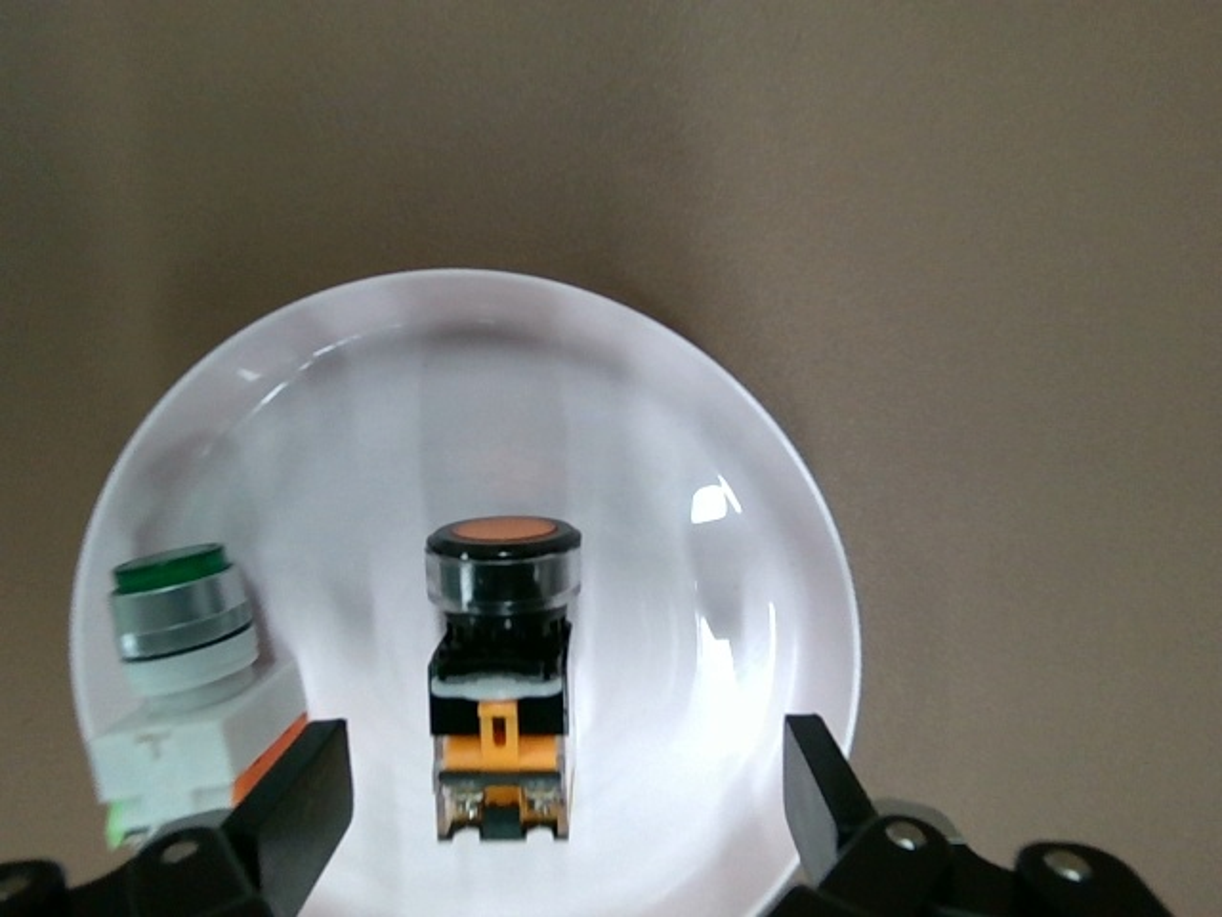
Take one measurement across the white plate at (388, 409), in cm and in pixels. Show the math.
True span: about 17.7 cm
Opposite edges: (75, 594), (852, 594)
Apparent span = 852 - 75 = 777 px
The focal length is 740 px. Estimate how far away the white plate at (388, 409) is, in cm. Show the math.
Distance = focal length * true span / apparent span = 740 * 17.7 / 777 = 16.9 cm
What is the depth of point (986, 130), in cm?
17.3
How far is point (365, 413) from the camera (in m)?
0.172
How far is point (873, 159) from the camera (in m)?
0.174
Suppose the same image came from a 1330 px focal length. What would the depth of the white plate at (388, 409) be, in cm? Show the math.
Distance = focal length * true span / apparent span = 1330 * 17.7 / 777 = 30.3 cm
